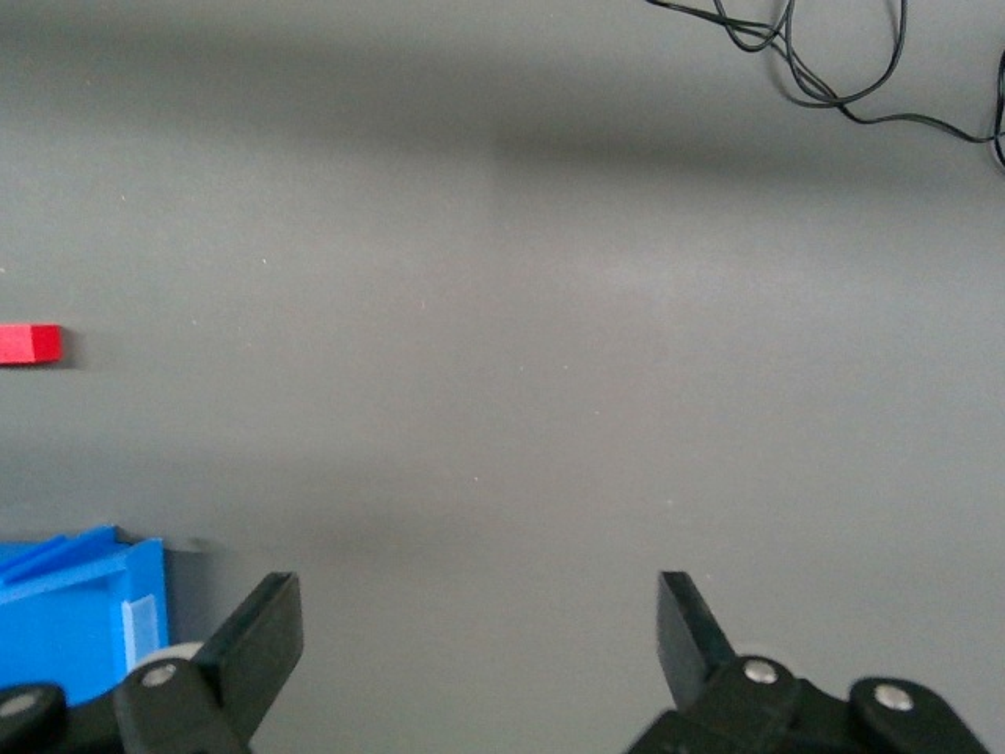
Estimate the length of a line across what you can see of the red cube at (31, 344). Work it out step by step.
Actual size ≈ 3.7 cm
Endpoints: (31, 324), (31, 363)
Size in pixels = 363 − 324 = 39 px
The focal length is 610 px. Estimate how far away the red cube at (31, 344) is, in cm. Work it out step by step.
Depth = focal length × actual size ÷ size in pixels = 610 × 3.7 ÷ 39 = 57.9 cm
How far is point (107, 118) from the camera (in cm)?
57.4
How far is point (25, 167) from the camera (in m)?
0.580
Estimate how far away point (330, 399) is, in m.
0.593
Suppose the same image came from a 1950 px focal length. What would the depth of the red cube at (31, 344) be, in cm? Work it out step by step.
Depth = focal length × actual size ÷ size in pixels = 1950 × 3.7 ÷ 39 = 185.0 cm
